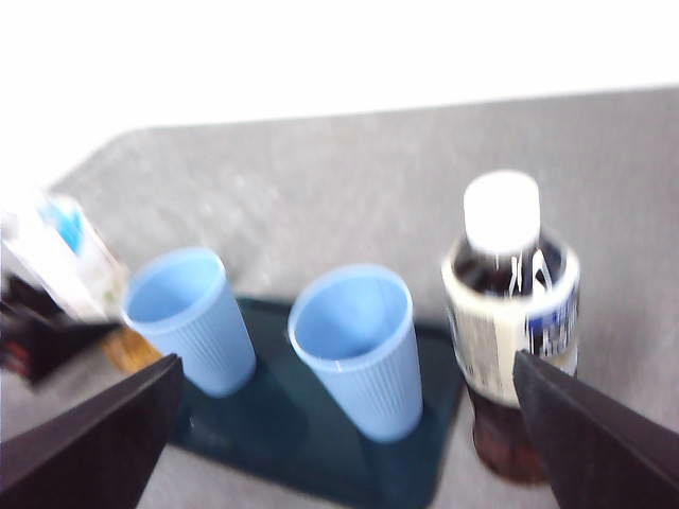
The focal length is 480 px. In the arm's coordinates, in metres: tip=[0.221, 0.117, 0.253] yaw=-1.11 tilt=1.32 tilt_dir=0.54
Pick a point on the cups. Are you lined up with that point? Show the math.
Cups: pixel (192, 319)
Going straight down, the gripper lands: below the picture
Error right in the picture ≈ -0.155 m
Error up in the picture ≈ 0.172 m
Picture right, in the arm's axes = (cos(yaw), sin(yaw)) = (cos(-1.11), sin(-1.11)) = (0.445, -0.896)
Picture up, in the arm's axes = (-sin(yaw), cos(yaw)) = (0.896, 0.445)
Move = error right * picture right + error up * picture up = -0.155 * (0.445, -0.896) + 0.172 * (0.896, 0.445) = (0.085, 0.215) m
New position = tip + move = (0.221, 0.117) + (0.085, 0.215) = (0.306, 0.332) m
Length of the move = sqrt(0.085^2 + 0.215^2) = 0.231 m
Lined up (within 0.02 m)? 0.231 >= 0.02, so no
